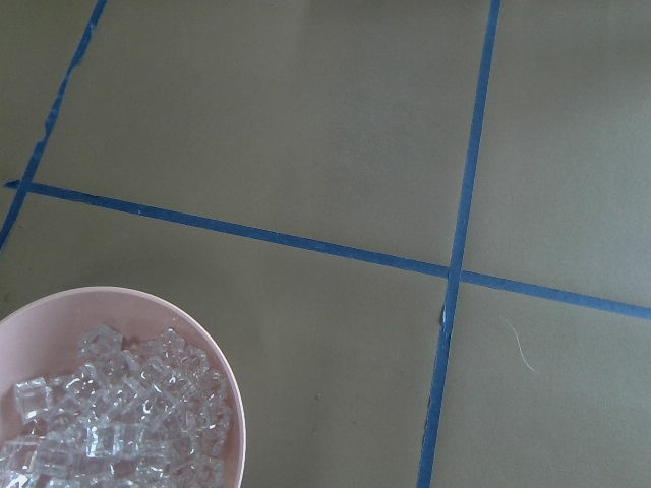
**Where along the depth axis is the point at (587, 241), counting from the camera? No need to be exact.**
The point at (587, 241) lies at roughly 0.42 meters from the camera.

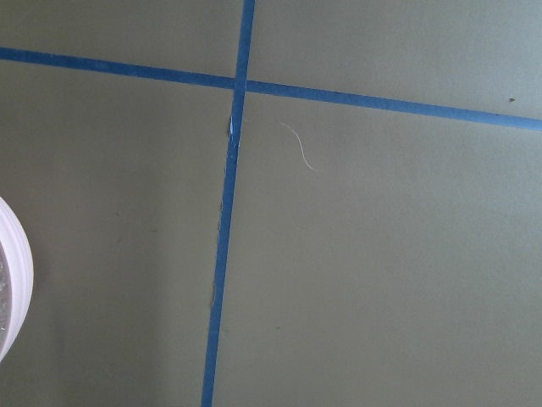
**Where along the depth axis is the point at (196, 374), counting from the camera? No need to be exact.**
The point at (196, 374) lies at roughly 0.37 meters from the camera.

